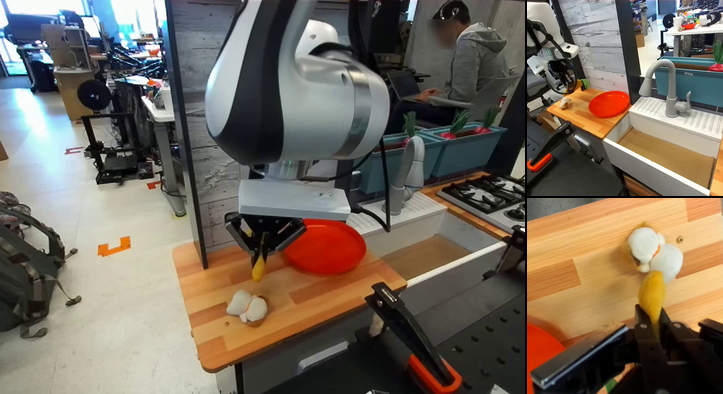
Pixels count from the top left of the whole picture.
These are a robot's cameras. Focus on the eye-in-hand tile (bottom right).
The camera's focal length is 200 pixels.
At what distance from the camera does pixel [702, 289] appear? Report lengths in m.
Close to 0.26 m.
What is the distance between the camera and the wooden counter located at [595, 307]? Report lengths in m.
The wooden counter located at [595, 307] sits about 0.24 m away.
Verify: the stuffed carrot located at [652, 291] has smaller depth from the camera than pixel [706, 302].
Yes
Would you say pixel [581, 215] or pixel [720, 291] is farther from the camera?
Pixel [720, 291] is more distant.
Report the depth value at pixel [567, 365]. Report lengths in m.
0.09 m from the camera.
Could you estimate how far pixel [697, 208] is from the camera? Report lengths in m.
About 0.22 m from the camera.
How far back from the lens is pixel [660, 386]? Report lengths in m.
Approximately 0.07 m.
